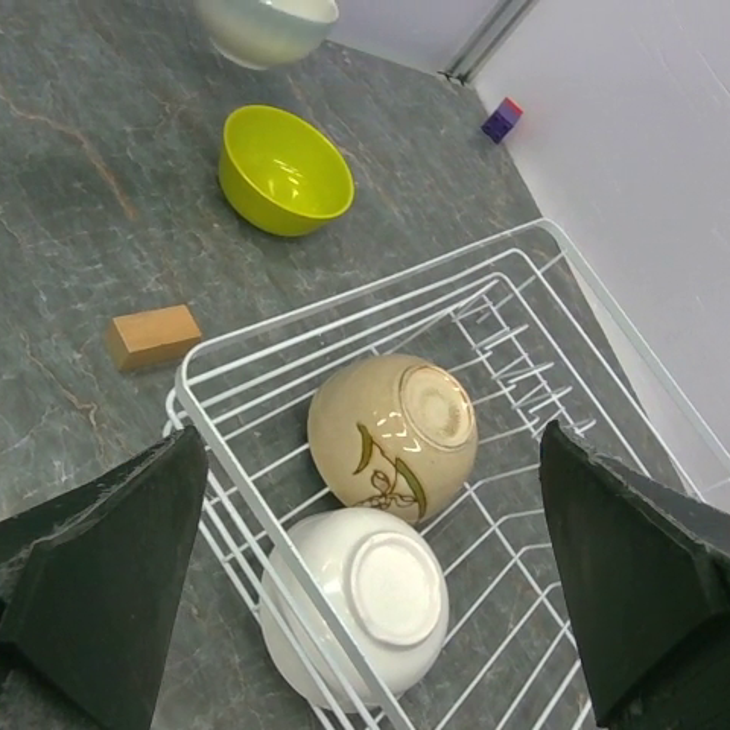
1. open gripper how much for the wooden block located at (x=152, y=335) in millimeters? A rough figure will do. Leave out the unit.
34
2. What's the camera depth reading for the lime-yellow bowl located at (x=285, y=168) in millimeters? A rough figure will do. Leave out the unit.
558
3. i need the depth for the tan bowl located at (x=393, y=437)
I need it in millimeters. A rough figure will do. Leave out the unit.
388
4. How far does the white bowl located at (x=364, y=593) lie from the point of view of this shot in millimeters? A rough figure will do. Leave out the unit.
333
5. Measure longest side of the wooden block located at (x=152, y=335). I need it in millimeters. A rough figure will do. Leave out the unit.
55
